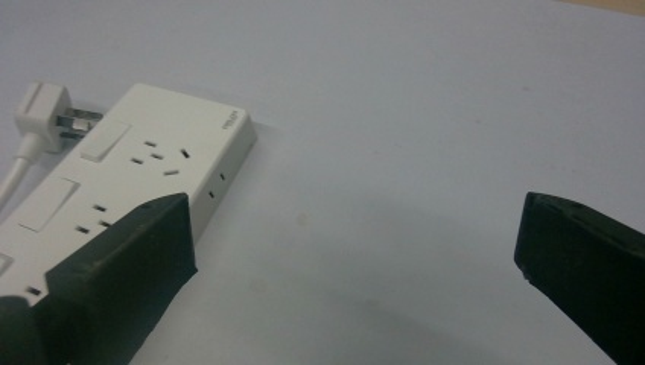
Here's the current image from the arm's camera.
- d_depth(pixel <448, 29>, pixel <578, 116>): 55 millimeters
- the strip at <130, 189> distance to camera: 173 millimeters
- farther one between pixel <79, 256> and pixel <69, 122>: Pixel <69, 122>
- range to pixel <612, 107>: 226 millimeters
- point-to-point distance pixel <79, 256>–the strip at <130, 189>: 125 millimeters
